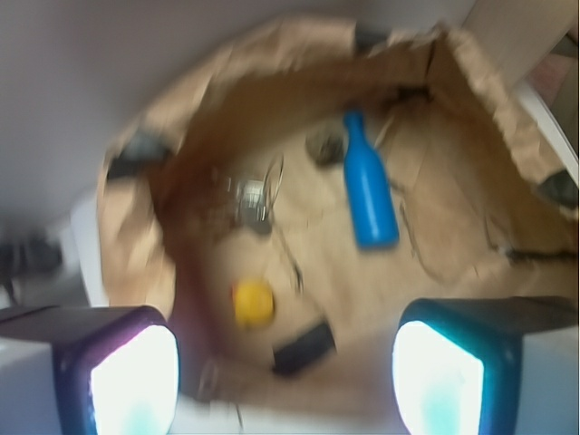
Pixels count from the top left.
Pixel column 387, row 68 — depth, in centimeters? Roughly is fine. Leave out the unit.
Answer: 18
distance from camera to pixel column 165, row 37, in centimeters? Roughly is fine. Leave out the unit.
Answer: 18
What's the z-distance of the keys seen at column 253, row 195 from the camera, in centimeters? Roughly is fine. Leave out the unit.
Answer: 25
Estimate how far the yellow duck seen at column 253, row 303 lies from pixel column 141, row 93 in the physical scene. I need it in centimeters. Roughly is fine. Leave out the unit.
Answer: 17
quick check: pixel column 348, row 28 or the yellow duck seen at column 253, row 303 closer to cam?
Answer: pixel column 348, row 28
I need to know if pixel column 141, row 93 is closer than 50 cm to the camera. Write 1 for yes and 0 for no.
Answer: 1
